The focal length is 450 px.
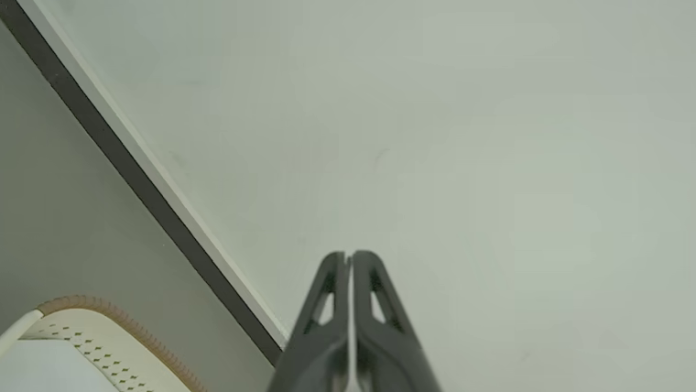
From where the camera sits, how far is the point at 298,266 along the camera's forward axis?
0.726 m

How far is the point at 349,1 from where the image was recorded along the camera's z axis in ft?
1.788

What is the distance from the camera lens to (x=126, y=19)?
0.587 meters

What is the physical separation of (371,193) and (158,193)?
332 millimetres

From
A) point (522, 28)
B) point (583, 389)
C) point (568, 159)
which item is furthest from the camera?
point (583, 389)

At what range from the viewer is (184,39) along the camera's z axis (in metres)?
0.589

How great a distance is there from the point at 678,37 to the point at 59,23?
2.523 feet

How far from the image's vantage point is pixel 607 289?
666 millimetres

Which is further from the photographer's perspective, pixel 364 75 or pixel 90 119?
pixel 90 119

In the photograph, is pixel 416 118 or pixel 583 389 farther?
pixel 583 389

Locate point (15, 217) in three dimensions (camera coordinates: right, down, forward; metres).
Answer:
(-0.397, 0.025, 0.513)

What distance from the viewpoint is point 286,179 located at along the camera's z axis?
0.659 metres

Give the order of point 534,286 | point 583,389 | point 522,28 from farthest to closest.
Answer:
point 583,389 > point 534,286 > point 522,28

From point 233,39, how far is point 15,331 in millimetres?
415

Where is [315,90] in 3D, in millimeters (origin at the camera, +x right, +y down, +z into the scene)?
(-43, -138, 595)

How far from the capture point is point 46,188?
567 mm

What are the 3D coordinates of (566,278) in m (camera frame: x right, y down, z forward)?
(0.329, 0.126, 0.668)

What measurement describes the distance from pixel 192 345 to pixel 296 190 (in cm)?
29.5

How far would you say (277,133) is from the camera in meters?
0.629

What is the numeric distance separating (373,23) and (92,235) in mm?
465

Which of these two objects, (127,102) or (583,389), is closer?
(127,102)

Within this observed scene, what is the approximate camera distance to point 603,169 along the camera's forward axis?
0.591 meters

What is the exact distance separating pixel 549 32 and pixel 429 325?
47.0cm
